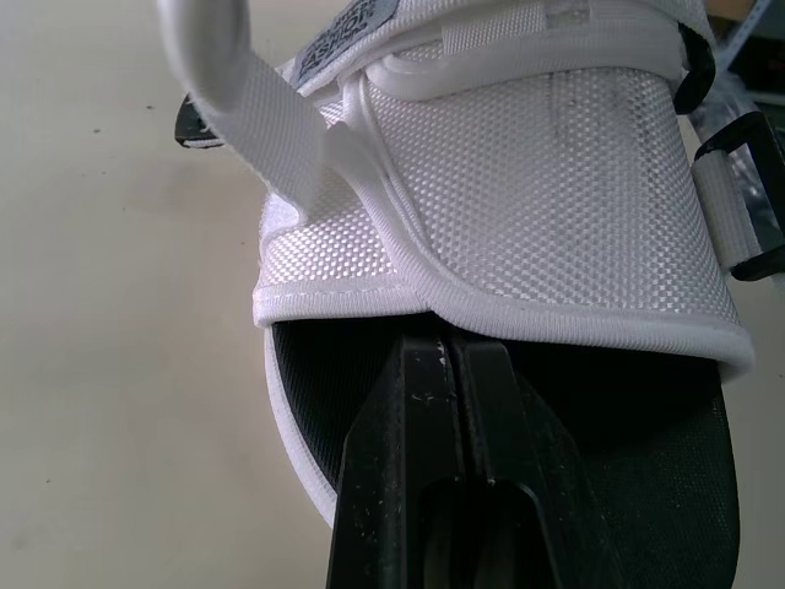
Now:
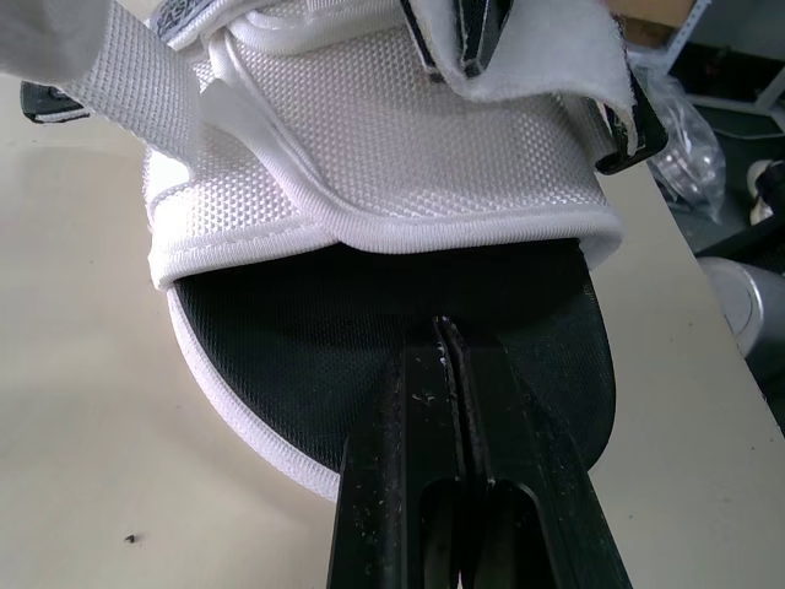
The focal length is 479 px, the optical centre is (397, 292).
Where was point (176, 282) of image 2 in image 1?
moved
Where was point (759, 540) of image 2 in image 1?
out of view
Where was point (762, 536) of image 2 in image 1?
out of view
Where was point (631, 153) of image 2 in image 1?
moved
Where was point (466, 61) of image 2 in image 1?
moved
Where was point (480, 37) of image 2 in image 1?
moved
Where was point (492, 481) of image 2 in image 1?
on the gripper
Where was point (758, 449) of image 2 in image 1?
out of view
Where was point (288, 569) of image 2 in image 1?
out of view
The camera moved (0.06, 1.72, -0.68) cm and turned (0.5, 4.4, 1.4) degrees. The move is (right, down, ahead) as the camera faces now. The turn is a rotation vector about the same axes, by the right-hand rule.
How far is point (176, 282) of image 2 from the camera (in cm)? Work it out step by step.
Same point in image 1: it moved, so can't triangulate
Depth ≈ 9.9 cm
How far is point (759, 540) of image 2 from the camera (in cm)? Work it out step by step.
Same point in image 1: out of view, so can't triangulate
Depth ≈ 11.1 cm
